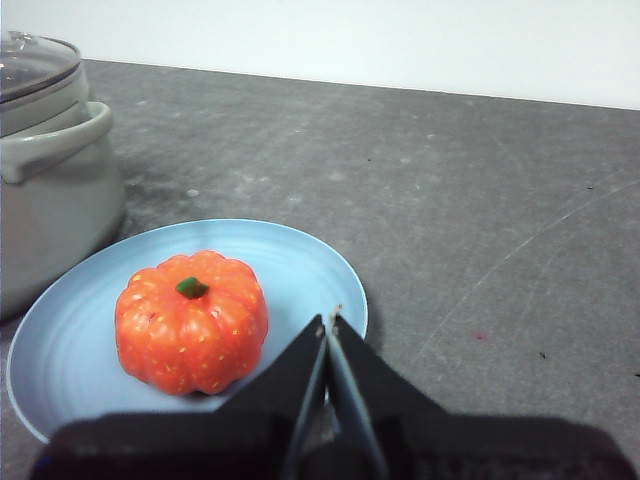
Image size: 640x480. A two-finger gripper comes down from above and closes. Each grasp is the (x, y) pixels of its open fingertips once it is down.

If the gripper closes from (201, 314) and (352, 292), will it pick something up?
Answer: No

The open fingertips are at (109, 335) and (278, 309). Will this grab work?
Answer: Yes

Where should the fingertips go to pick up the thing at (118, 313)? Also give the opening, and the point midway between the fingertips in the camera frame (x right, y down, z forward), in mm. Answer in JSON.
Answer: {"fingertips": [[106, 347], [274, 302]], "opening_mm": 90, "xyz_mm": [-73, 46, 248]}

